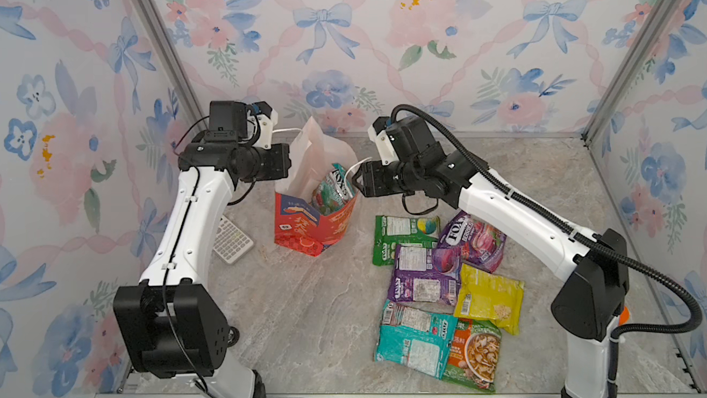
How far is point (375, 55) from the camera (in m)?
1.066
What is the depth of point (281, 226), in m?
0.908
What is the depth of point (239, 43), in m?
1.028
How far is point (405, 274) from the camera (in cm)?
91.1
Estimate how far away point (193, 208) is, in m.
0.511
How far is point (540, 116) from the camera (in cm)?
122.7
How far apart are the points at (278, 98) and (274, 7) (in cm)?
27.6
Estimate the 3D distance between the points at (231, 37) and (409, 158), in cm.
64.2
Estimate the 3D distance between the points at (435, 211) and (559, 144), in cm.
69.5
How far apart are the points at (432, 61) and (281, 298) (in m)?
0.710
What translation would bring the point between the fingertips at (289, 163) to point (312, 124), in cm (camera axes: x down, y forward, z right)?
-8.8, 5.2, 3.9
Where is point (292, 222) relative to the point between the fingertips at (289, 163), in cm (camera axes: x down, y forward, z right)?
12.9, 4.0, -0.3
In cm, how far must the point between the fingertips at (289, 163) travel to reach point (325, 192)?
14.6
